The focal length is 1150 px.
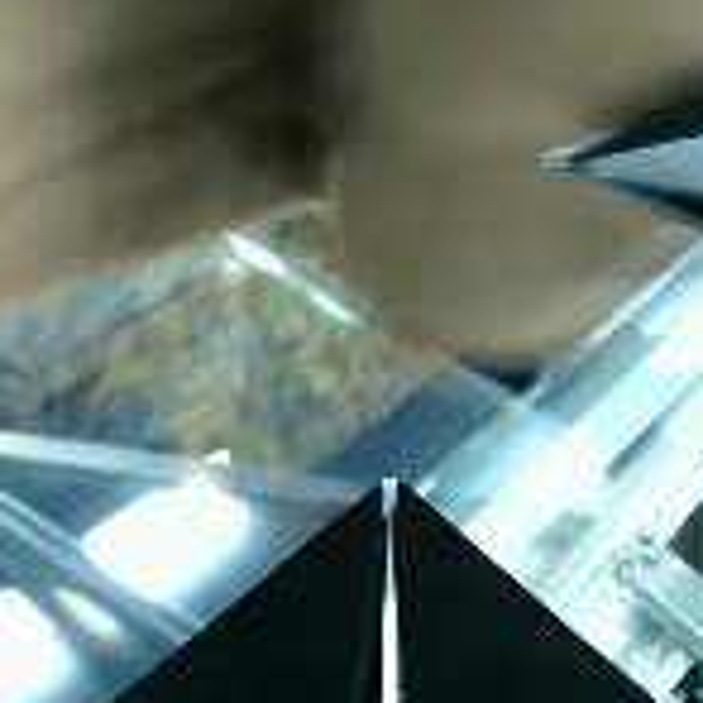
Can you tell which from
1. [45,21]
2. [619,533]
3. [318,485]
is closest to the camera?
[45,21]

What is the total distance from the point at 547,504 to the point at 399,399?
0.436ft

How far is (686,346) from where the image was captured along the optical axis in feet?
2.10

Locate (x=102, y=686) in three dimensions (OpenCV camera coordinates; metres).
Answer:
(-0.086, 0.116, 0.400)

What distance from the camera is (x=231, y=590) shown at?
1.422ft

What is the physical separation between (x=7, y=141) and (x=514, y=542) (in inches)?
13.56

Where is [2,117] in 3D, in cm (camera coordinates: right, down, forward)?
(-8.7, -5.9, 28.9)

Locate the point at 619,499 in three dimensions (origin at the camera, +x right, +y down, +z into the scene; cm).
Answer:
(14.7, 8.2, 62.8)

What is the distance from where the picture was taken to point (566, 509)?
0.59 meters

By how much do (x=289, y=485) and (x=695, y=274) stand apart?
0.973ft

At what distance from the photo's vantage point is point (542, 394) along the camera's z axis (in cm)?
55.9

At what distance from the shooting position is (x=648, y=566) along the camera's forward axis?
1.993 feet

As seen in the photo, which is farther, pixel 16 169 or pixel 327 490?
pixel 327 490

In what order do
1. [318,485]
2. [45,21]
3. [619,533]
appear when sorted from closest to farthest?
[45,21]
[318,485]
[619,533]

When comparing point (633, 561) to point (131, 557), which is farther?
point (633, 561)

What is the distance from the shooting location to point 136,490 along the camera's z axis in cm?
38.7

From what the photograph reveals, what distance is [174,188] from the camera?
333 mm

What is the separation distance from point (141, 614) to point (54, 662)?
0.03m

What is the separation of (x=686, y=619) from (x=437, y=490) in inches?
6.25

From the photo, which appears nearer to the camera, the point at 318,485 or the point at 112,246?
the point at 112,246

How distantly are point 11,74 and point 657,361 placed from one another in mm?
421

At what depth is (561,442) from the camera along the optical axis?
566 millimetres

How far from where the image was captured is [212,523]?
1.368 feet
